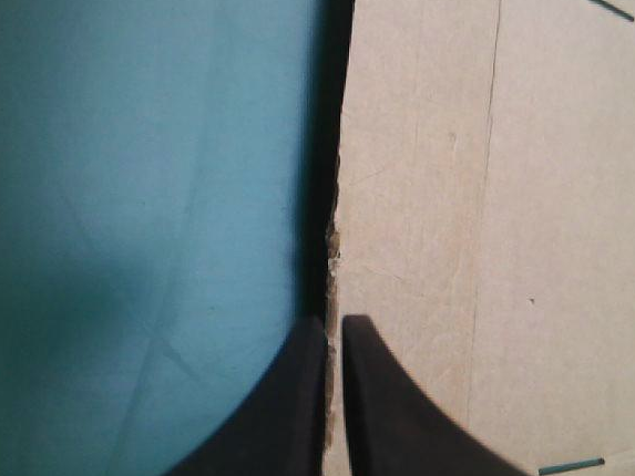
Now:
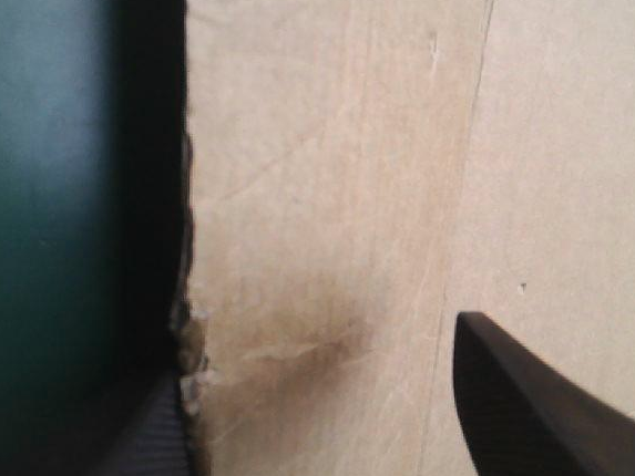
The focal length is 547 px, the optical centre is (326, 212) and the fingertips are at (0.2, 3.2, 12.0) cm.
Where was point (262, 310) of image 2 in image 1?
[364, 241]
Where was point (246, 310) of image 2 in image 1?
[357, 239]
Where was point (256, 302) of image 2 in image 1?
[361, 236]
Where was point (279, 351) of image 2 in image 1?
[371, 268]
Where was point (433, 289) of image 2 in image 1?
[466, 281]
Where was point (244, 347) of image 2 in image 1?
[355, 256]
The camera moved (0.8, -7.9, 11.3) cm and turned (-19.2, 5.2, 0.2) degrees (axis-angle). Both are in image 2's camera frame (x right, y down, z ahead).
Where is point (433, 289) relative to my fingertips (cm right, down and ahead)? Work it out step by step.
Same point in image 1: (466, 281)
Lens distortion: small
Corrected for the turn = (466, 281) rotated by (19.2, -5.2, -0.2) degrees = (415, 96)
Disparity in y = 96 - 289 = -193 px
Pixels from centre = 96 - 212 = -116 px
Depth = (focal length * move down - pixels from centre * move ahead) / disparity = (547 * (-7.9) - (-116) * 11.3) / (-193) = (-4321.3 - (-1310.8)) / (-193) = -3010.5 / (-193) = 15.6 cm
Right of the camera = (x - centre x) * depth / focal length = (433 - 326) * 15.6 / 547 = 3.1 cm
Down from the camera = (y - centre y) * depth / focal length = (289 - 212) * 15.6 / 547 = 2.2 cm
From the fingertips = (right, down, depth) - fingertips = (3.1, 2.2, 15.6) - (0.2, 3.2, 12.0) = (2.9, -1.0, 3.6) cm
Is that point where the fingertips would close? no
